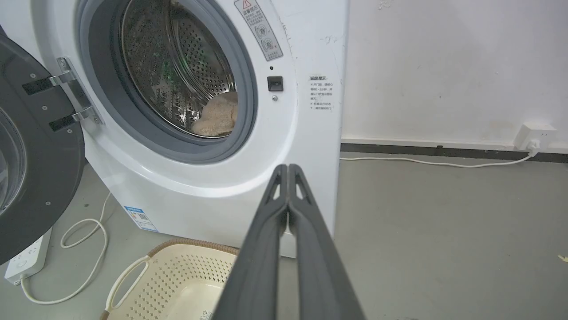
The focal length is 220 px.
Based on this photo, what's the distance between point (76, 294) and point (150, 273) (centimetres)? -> 32.1 centimetres
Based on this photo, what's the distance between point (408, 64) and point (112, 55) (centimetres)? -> 81.9 centimetres
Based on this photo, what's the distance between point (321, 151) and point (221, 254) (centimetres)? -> 33.3 centimetres
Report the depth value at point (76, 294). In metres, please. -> 0.574 metres
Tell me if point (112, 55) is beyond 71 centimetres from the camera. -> No
